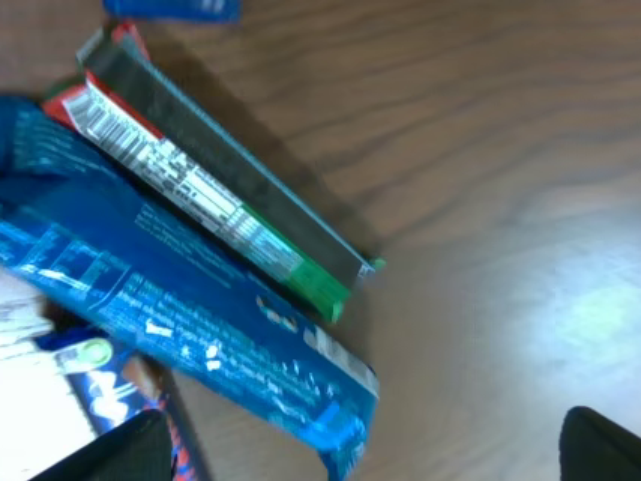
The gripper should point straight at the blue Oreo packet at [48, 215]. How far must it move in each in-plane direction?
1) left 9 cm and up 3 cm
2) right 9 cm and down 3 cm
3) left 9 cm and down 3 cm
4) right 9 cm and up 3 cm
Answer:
1
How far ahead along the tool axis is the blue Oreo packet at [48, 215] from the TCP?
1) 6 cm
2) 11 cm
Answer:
1
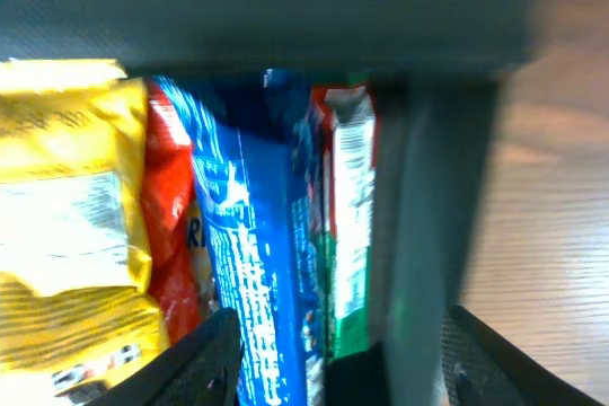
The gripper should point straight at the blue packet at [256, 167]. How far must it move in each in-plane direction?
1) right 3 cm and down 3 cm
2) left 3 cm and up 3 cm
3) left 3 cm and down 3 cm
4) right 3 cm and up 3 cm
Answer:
2
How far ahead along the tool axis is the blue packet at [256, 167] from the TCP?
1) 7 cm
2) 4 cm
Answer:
2
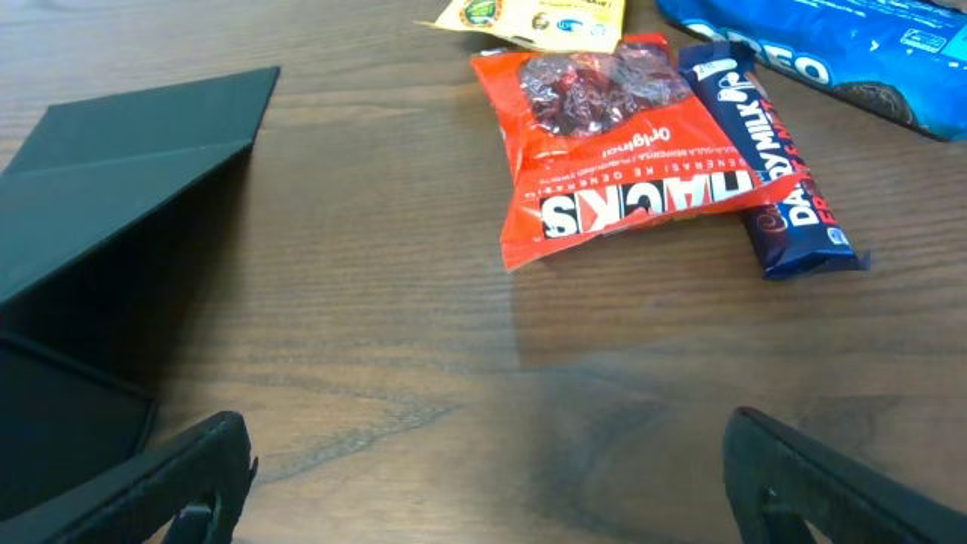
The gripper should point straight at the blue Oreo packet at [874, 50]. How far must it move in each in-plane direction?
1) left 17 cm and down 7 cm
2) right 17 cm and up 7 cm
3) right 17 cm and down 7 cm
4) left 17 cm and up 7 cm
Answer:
2
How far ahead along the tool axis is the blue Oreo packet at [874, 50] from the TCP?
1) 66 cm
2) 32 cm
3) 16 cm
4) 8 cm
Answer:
3
